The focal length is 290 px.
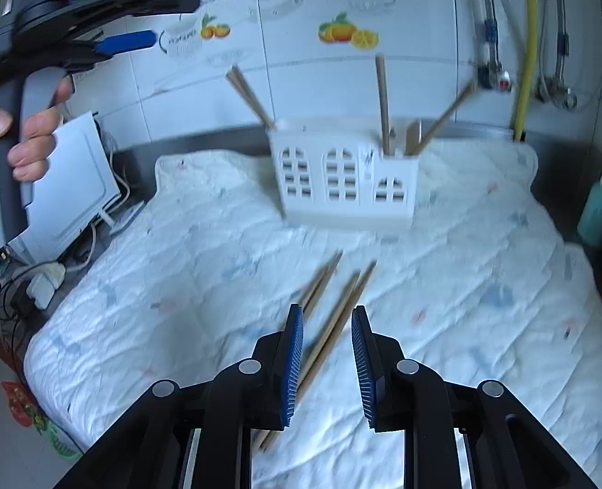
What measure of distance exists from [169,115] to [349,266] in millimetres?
513

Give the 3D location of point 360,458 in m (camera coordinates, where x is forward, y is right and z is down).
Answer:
(0.165, 0.041, 0.160)

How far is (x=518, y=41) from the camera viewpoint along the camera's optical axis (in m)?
0.27

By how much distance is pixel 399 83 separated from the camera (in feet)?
1.31

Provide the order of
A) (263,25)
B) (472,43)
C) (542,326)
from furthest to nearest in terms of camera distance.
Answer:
(263,25)
(472,43)
(542,326)

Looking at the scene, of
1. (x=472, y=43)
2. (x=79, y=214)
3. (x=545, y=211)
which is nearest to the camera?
(x=472, y=43)

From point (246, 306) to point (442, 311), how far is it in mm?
209

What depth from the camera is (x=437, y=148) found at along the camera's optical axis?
16.38 inches

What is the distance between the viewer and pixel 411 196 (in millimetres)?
340

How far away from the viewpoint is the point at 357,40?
1.215 ft

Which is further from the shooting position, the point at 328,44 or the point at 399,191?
the point at 328,44

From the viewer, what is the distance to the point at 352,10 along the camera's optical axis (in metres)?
0.34

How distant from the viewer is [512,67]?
1.012 feet

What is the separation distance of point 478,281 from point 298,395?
8.96 inches

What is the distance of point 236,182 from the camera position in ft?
1.81

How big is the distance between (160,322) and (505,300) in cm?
39.1

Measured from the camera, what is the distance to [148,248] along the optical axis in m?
0.42

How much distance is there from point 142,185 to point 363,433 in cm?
74.2

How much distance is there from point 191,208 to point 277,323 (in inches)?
12.79

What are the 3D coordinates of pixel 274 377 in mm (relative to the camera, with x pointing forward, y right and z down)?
(74, -8, 37)

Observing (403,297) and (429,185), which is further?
(429,185)

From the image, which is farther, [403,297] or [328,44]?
[328,44]

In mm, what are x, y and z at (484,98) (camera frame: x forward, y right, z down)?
(365, 308, -252)
